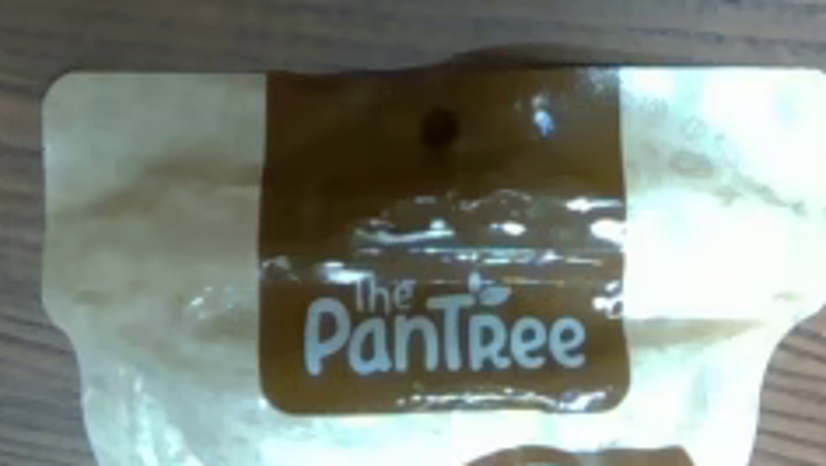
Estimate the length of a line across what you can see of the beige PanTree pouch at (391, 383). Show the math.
Actual size ≈ 13.7 cm
Edges: (85, 383), (761, 383)
Size in the image = 761 − 85 = 676 px
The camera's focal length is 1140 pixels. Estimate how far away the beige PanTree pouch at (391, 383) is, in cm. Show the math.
Distance from the camera = focal length × actual size / size in the image = 1140 × 13.7 / 676 = 23.1 cm
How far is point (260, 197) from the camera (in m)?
0.218
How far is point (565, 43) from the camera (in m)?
0.224
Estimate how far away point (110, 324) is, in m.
0.221
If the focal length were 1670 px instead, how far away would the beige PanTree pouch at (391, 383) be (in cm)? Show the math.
Distance from the camera = focal length × actual size / size in the image = 1670 × 13.7 / 676 = 33.8 cm
